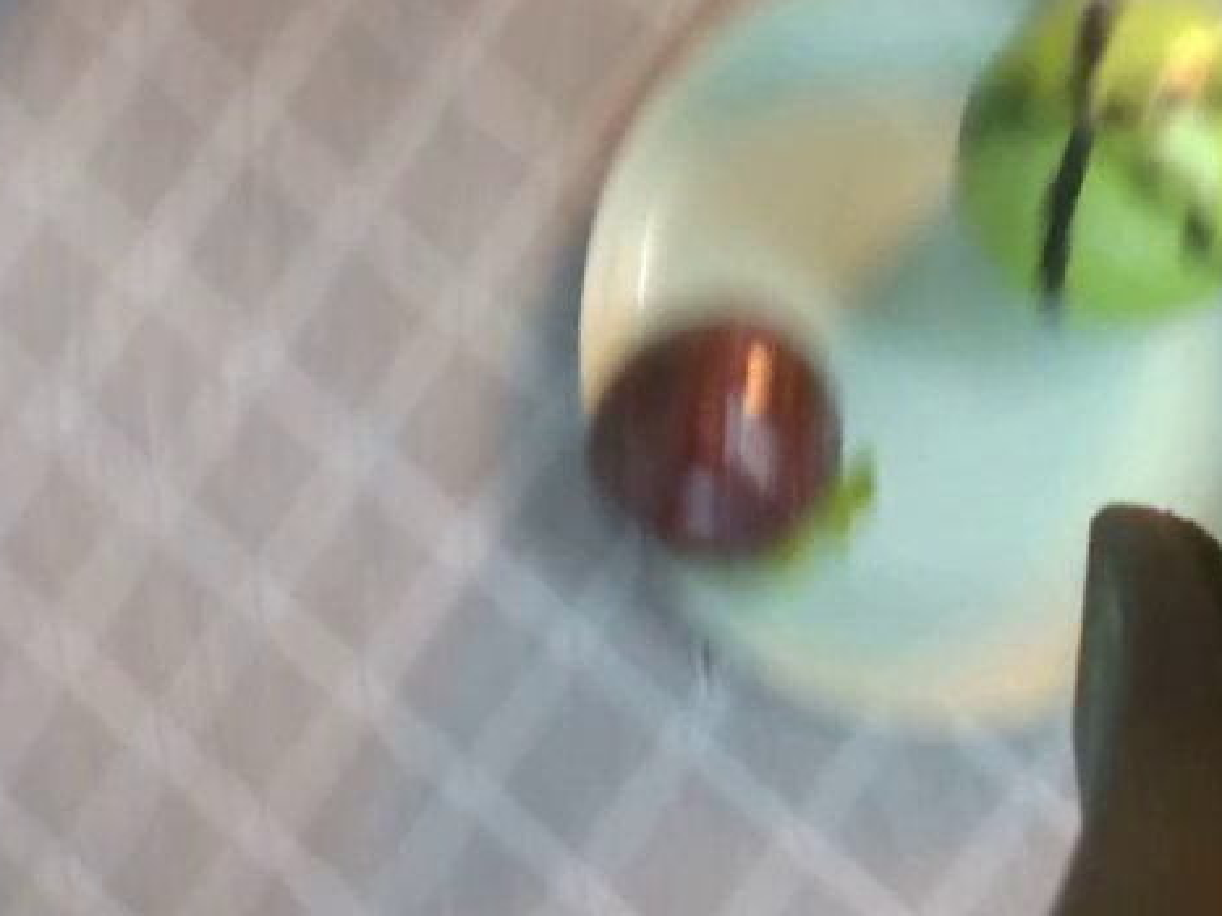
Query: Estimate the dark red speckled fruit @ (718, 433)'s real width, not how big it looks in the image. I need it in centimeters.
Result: about 6.2 cm
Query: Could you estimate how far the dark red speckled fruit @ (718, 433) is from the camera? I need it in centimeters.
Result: about 41.4 cm
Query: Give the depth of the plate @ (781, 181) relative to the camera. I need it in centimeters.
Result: about 45.6 cm
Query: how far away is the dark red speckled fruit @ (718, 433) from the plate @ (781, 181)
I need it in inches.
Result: about 3.3 in
